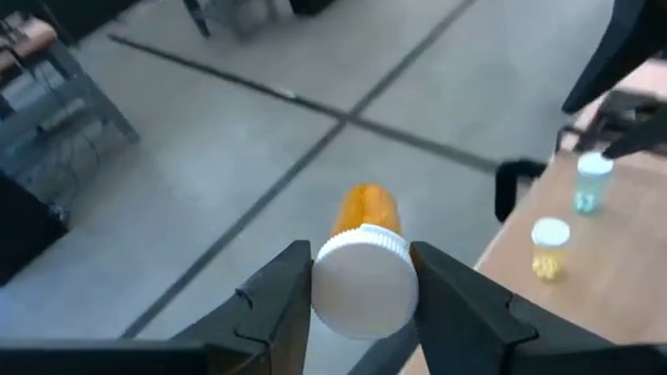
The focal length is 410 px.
Compute the depth of pixel (449, 178) in camera coordinates.
(a) 1.8 m
(b) 0.7 m
(c) 0.5 m
(d) 1.1 m
Answer:
(a)
what is distance between pixel (67, 168) and pixel (209, 49)
(a) 2.7 m
(b) 1.4 m
Answer:
(b)
How much distance separates the camera from pixel (457, 193)?
(a) 0.8 m
(b) 7.2 m
(c) 3.5 m
(d) 1.7 m
Answer:
(d)
What depth does the camera see pixel (67, 168) at?
(a) 8.7 m
(b) 2.8 m
(c) 4.9 m
Answer:
(b)
